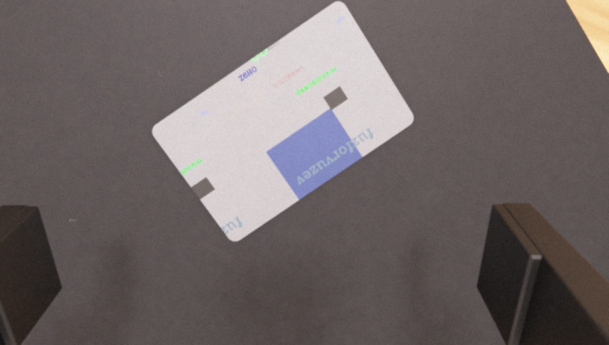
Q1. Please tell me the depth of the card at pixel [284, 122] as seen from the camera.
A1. 17.4 cm

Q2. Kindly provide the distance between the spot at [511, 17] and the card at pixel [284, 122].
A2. 9.5 cm

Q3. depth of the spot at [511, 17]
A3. 17.6 cm

